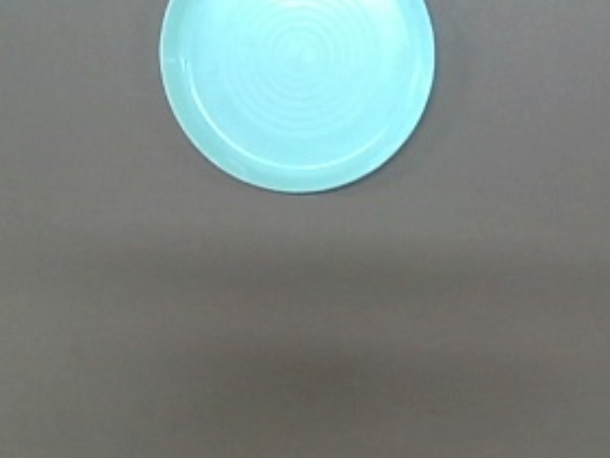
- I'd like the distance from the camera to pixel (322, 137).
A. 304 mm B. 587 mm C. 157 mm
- B. 587 mm
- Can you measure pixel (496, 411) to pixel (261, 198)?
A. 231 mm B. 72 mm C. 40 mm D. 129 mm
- A. 231 mm
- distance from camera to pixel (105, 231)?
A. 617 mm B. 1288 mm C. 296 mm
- A. 617 mm
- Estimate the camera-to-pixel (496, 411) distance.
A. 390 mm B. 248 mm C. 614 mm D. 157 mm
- C. 614 mm
